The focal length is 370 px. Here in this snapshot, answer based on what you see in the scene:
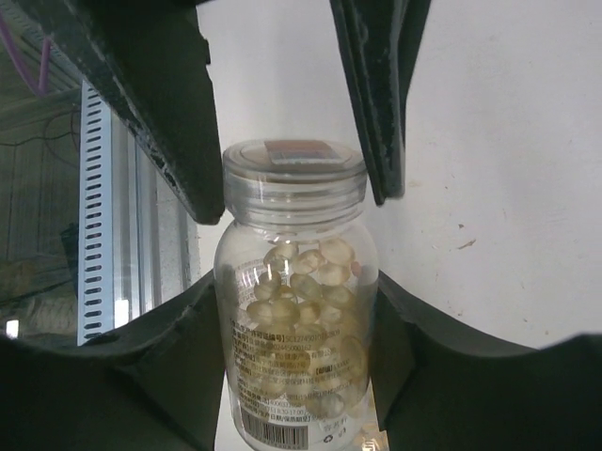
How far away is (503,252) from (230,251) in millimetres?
264

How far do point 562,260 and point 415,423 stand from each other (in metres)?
0.272

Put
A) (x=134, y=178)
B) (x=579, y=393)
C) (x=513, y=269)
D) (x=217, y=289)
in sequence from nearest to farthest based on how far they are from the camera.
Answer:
1. (x=579, y=393)
2. (x=217, y=289)
3. (x=513, y=269)
4. (x=134, y=178)

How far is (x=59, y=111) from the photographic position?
851mm

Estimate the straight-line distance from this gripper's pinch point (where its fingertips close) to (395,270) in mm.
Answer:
175

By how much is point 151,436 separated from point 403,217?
0.274m

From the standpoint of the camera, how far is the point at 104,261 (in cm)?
35.6

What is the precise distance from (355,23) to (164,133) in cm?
5.6

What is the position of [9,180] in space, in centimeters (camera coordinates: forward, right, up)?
(82.1, -66.4, 10.7)

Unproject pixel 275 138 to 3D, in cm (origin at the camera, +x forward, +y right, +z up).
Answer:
(35.2, -2.6, 8.6)

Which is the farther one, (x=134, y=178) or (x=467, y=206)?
(x=134, y=178)

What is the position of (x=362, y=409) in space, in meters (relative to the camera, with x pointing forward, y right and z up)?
(0.121, 0.020, -0.060)

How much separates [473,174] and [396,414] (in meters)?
0.267

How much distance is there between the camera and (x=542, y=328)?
0.275 metres

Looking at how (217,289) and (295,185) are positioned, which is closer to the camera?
(295,185)

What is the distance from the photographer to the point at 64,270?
2.431 ft

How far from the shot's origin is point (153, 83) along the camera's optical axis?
3.78 inches

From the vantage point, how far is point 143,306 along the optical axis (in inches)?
13.29

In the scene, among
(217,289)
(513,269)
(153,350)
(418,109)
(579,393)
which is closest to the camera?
(579,393)

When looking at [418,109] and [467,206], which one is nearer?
[467,206]

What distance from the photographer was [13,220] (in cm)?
79.4

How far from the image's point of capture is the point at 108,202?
371 millimetres

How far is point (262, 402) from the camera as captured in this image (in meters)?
0.107

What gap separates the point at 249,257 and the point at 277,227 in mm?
13

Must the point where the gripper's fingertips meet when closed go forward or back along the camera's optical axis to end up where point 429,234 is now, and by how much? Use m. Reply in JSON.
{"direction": "forward", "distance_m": 0.157}

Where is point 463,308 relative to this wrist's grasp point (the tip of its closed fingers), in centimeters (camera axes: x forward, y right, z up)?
(13.8, 12.9, -4.6)

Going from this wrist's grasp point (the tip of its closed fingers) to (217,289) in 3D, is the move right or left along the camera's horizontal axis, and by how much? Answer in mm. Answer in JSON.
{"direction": "left", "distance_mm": 24}
